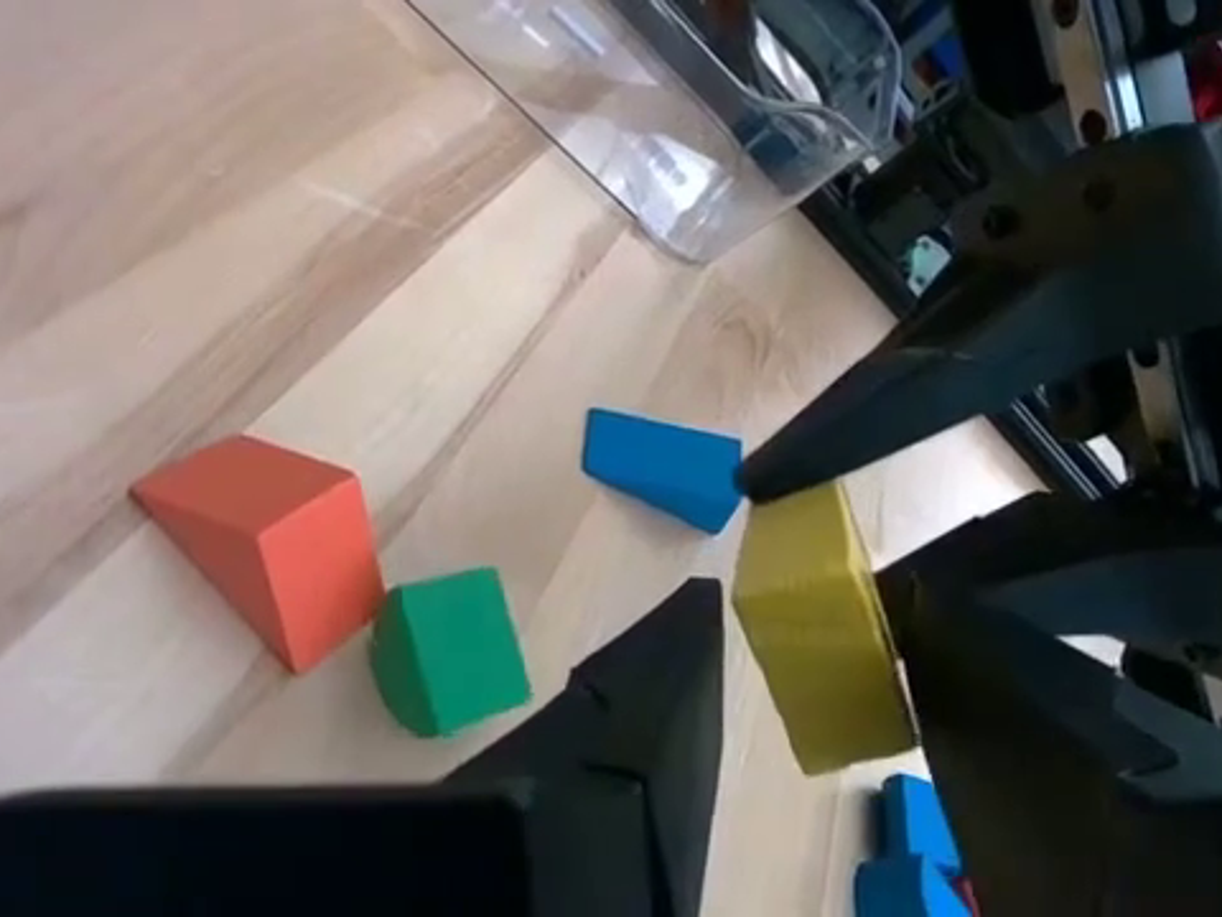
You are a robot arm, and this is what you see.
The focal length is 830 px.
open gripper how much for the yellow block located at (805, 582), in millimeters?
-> 16 mm
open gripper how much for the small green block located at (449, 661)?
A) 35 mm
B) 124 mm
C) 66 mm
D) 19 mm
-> A)
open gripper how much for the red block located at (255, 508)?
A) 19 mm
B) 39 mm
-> B)
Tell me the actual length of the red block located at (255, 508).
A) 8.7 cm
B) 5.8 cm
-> B)
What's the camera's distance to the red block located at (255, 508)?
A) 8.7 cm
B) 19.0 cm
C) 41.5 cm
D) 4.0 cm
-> B)
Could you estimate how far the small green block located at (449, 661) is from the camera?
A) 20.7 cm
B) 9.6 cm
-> A)
